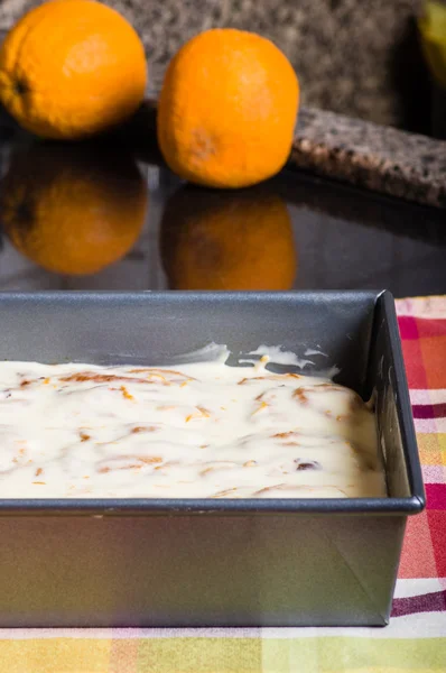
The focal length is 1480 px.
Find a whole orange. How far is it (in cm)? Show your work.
Position in the image: (228, 109)
Edges: (213, 186), (242, 31)
Size in the image = sqrt((242 - 213)**2 + (186 - 31)**2) = 158 px
True size ~ 8.2 cm
Distance = focal length * true size / size in the image = 1480 * 8.2 / 158 = 76.8 cm
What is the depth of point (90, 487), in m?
0.530
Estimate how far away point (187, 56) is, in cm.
76.9
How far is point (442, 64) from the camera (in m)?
0.946
